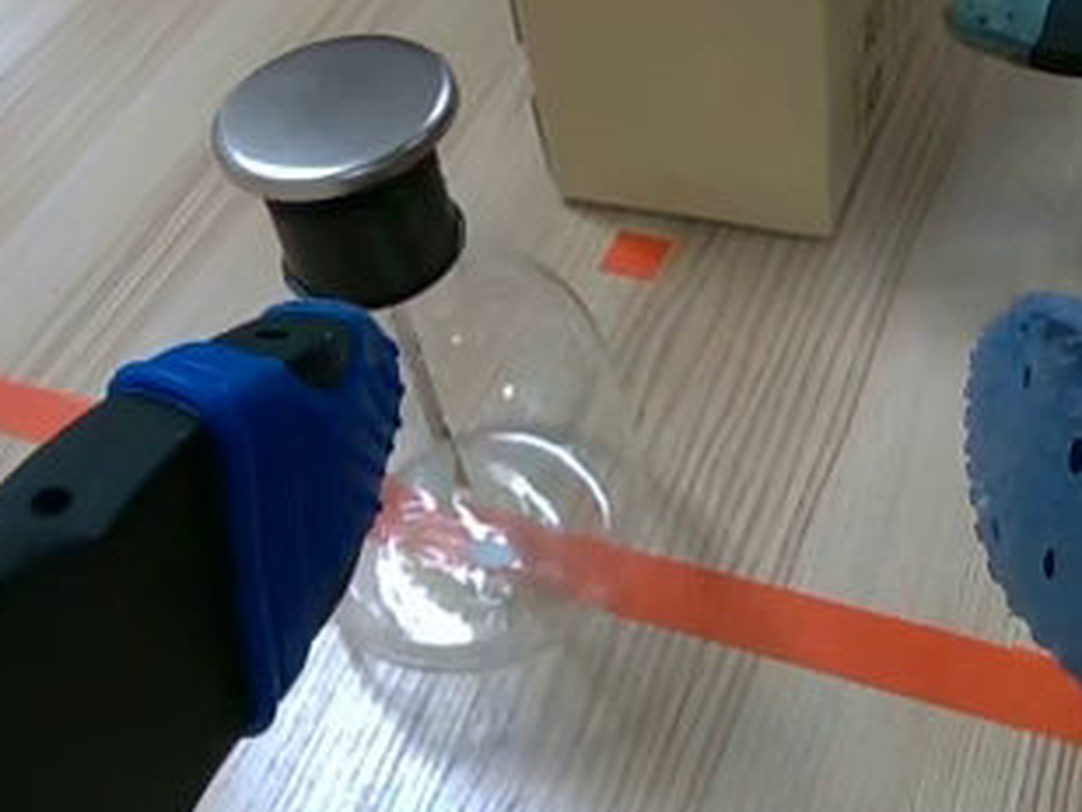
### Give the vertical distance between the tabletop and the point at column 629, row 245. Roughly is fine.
0 inches

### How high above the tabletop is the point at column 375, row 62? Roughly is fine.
6 inches

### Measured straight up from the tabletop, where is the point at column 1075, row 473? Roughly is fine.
8 inches

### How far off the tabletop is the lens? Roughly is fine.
12 inches

